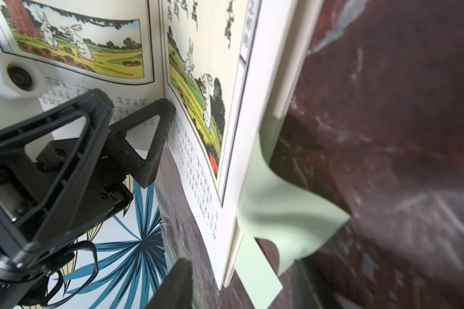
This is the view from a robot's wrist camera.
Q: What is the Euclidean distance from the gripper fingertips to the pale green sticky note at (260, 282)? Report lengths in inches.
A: 1.9
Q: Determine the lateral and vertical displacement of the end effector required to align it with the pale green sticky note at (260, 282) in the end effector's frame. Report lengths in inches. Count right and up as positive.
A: 0.4, -1.7
